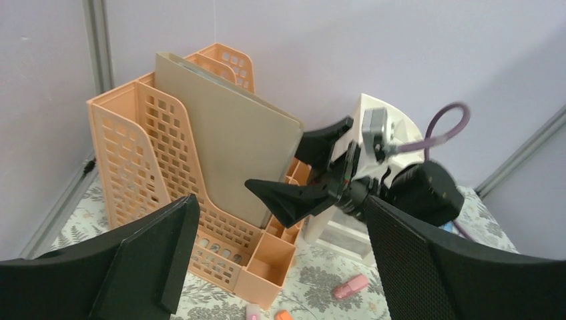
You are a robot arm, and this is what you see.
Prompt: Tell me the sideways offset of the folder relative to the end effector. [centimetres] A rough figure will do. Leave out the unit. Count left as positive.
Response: 5

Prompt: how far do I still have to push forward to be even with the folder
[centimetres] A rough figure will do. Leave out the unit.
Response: 21

